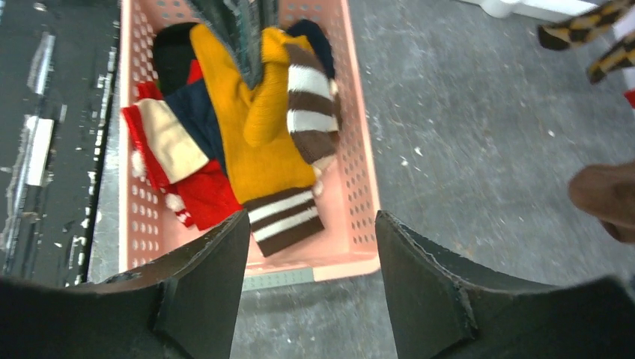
Does aligning the hand with the sock located at (563, 35) involve moving right?
yes
Check the distance from my fingertips to the brown-and-white striped cuff located at (285, 221).
~18.1 cm
the depth at the sock located at (563, 35)?
~39.5 cm
